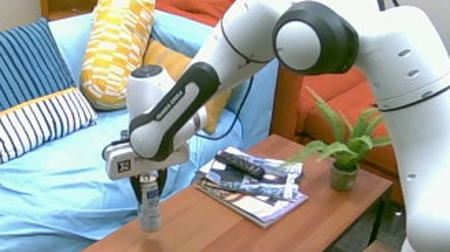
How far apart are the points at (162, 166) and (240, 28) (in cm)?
46.1
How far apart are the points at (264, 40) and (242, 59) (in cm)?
5.3
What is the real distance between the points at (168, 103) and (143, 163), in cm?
28.2
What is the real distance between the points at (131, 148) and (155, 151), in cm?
17.7
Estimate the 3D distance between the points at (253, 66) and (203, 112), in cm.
20.7
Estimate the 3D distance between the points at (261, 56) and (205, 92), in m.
0.110
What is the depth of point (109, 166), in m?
1.199
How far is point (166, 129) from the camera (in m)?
0.999
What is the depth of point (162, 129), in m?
1.003
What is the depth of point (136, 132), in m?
1.035
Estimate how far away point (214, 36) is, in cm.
91.2
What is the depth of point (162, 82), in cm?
108.3
